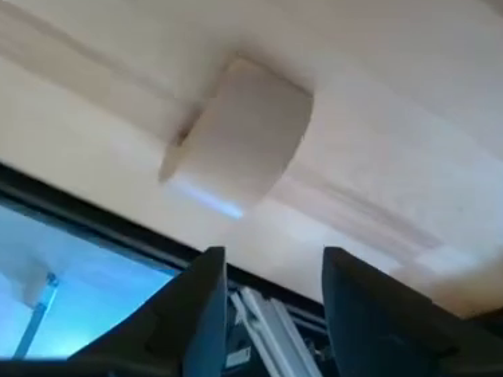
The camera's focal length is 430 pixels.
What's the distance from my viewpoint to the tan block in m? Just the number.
0.147
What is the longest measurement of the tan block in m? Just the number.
0.052
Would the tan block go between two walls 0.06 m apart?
yes
